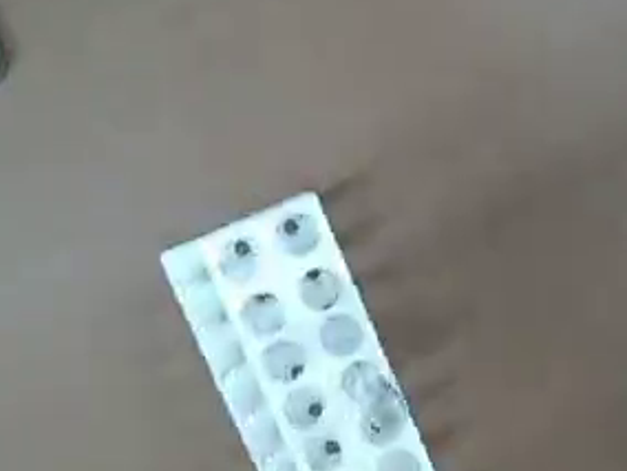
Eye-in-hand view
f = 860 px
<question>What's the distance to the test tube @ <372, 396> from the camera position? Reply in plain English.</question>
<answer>The distance from the camera to the test tube @ <372, 396> is 0.479 m.</answer>
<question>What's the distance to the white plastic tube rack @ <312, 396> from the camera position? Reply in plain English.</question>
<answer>The distance from the camera to the white plastic tube rack @ <312, 396> is 0.476 m.</answer>
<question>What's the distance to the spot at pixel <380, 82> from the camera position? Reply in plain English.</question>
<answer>The distance from the camera to the spot at pixel <380, 82> is 0.568 m.</answer>
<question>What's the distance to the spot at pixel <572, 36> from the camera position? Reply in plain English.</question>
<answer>The distance from the camera to the spot at pixel <572, 36> is 0.575 m.</answer>
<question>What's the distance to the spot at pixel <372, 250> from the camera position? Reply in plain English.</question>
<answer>The distance from the camera to the spot at pixel <372, 250> is 0.572 m.</answer>
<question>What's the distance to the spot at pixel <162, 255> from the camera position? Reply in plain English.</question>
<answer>The distance from the camera to the spot at pixel <162, 255> is 0.558 m.</answer>
